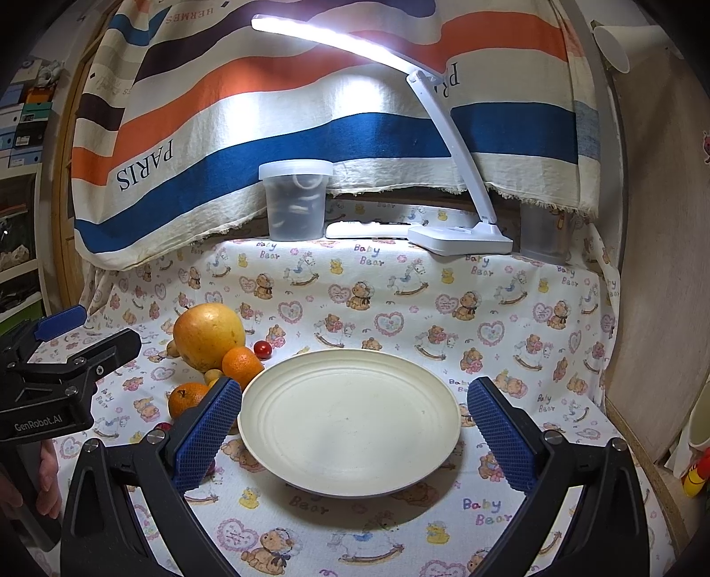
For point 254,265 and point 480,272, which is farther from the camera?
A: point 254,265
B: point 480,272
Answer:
A
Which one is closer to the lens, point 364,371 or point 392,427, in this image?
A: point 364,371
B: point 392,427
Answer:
B
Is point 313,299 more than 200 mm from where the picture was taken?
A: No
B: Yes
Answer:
B
